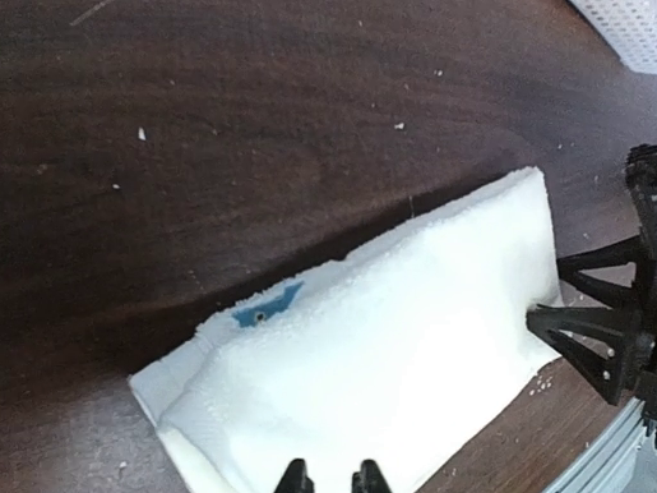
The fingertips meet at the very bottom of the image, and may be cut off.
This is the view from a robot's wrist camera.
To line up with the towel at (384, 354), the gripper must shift right.
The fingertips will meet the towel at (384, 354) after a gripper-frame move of 0.9 inches right, 1.0 inches down and 3.2 inches forward.
